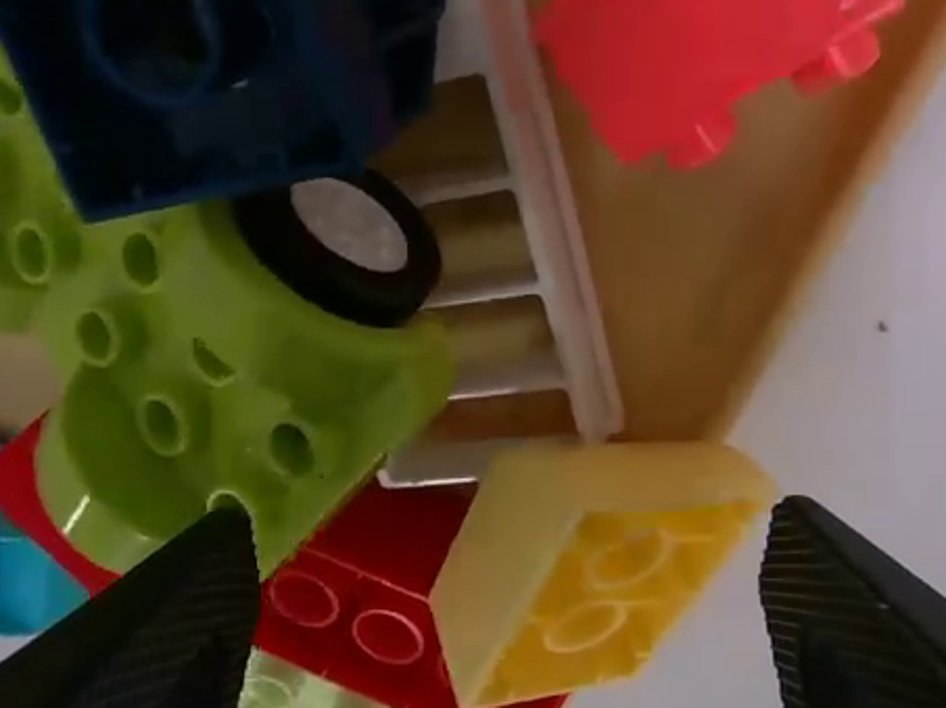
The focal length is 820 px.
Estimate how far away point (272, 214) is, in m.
0.097
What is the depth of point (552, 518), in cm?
10.2
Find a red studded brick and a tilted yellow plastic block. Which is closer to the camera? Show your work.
Red studded brick: at (389, 635), depth ~ 14.1 cm
Tilted yellow plastic block: at (596, 581), depth ~ 10.8 cm
Comparison: 10.8 < 14.1
Answer: tilted yellow plastic block
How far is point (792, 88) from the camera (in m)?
0.111
